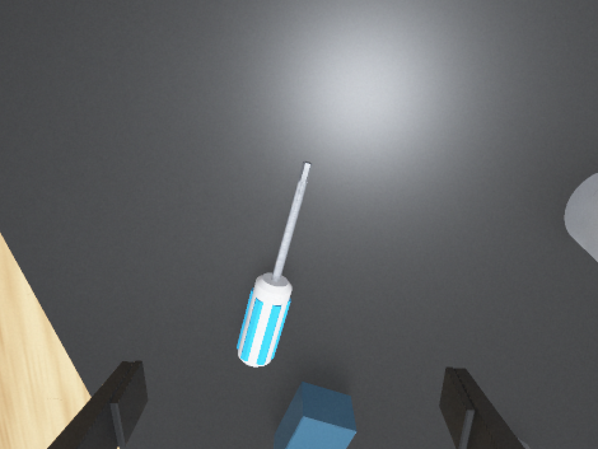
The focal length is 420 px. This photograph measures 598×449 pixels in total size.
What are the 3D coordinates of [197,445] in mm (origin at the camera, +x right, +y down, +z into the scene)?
(-73, 162, 297)

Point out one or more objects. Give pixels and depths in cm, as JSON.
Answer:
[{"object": "screwdriver", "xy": [271, 294], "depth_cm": 22.6}, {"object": "block", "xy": [313, 434], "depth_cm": 25.3}]

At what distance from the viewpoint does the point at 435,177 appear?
0.226 metres

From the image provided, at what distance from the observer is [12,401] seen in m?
0.280

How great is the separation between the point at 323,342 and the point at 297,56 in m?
0.170

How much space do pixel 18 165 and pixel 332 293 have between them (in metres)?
0.185

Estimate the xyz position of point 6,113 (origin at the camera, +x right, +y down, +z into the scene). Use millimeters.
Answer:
(-145, -54, 211)

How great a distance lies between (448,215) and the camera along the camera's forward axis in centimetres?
23.4

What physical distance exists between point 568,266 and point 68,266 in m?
0.296

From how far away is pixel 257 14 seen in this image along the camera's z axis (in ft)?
0.646

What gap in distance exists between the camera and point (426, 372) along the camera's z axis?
0.904 feet

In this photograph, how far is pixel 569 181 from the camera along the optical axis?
0.228m

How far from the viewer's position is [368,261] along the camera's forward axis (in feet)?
0.801

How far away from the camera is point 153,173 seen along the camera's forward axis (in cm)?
22.3
